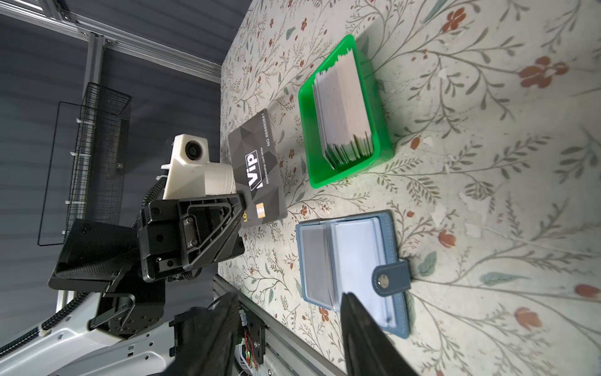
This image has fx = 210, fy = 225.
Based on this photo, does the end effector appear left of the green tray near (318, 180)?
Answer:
Yep.
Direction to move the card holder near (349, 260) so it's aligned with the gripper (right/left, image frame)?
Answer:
Left.
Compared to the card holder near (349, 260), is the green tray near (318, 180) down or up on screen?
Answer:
Up.
